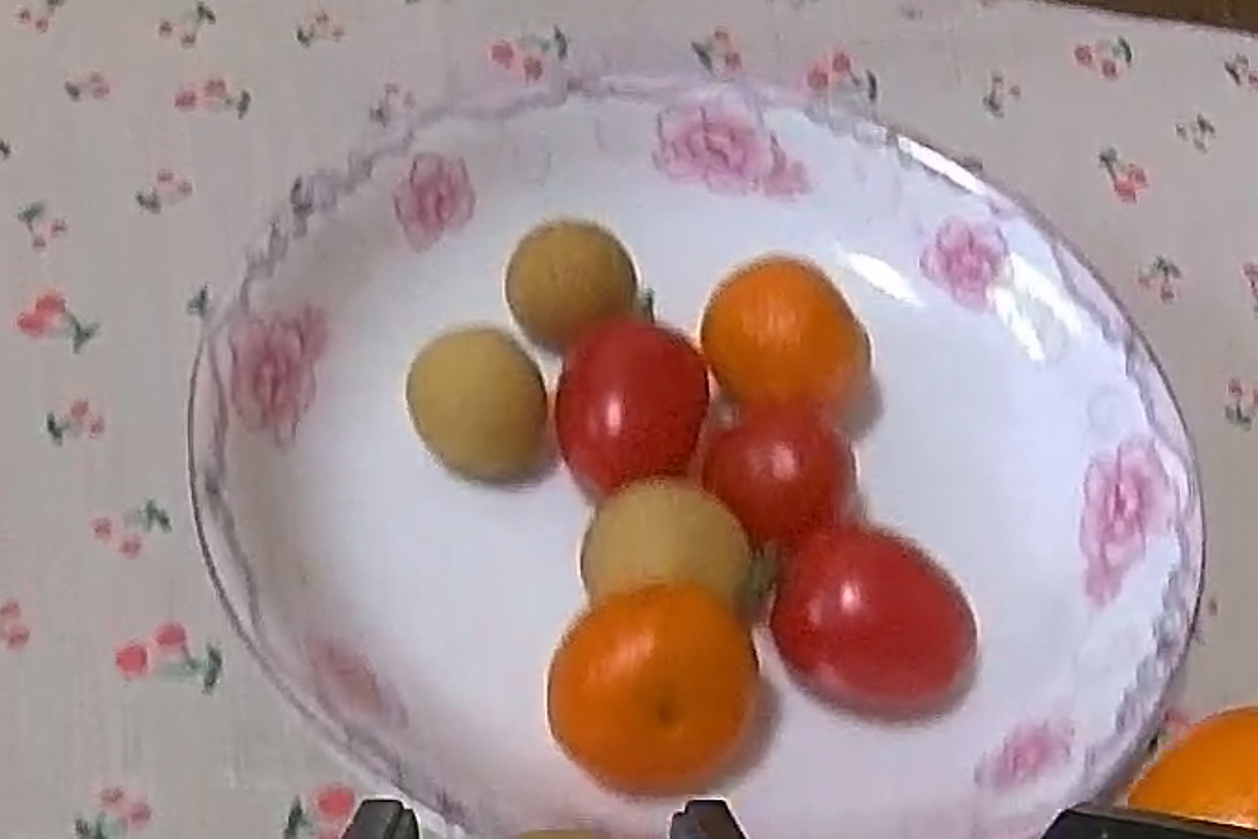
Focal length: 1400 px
Is the tomato @ (877, 635) less than 2 cm wide?
no
The tomato @ (877, 635) is the target. Which way does the white floral plate @ (401, 599) have to move in the image to reach it, right or left?
right
